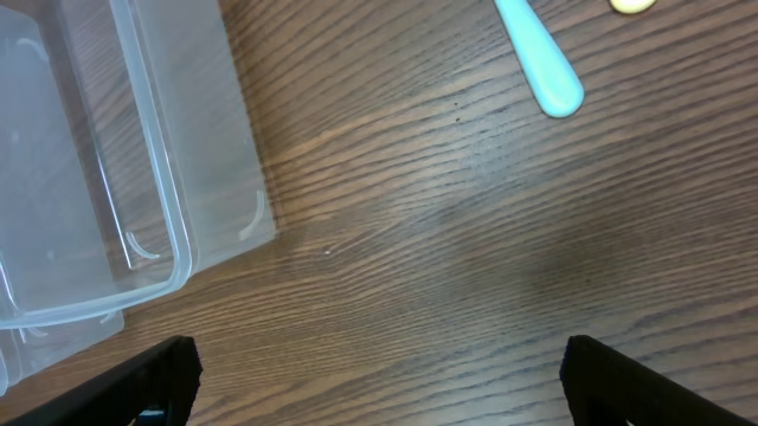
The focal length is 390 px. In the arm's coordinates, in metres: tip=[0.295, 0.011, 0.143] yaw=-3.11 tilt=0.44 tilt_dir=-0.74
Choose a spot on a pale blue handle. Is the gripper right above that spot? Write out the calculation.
Pale blue handle: at (551, 75)
Where the gripper would land: (456, 240)
Error right in the image ≈ 0.049 m
Error up in the image ≈ 0.093 m
Image right, in the arm's axes = (cos(yaw), sin(yaw)) = (cos(-3.11), sin(-3.11)) = (-1.000, -0.032)
Image up, in the arm's axes = (-sin(yaw), cos(yaw)) = (0.032, -1.000)
Move = error right * image right + error up * image up = 0.049 * (-1.000, -0.032) + 0.093 * (0.032, -1.000) = (-0.046, -0.095) m
Goal = tip + move = (0.295, 0.011) + (-0.046, -0.095) = (0.249, -0.084) m
Distance to move = sqrt((-0.046)^2 + (-0.095)^2) = 0.106 m
Lined up (within 0.02 m)? 0.106 >= 0.02, so no
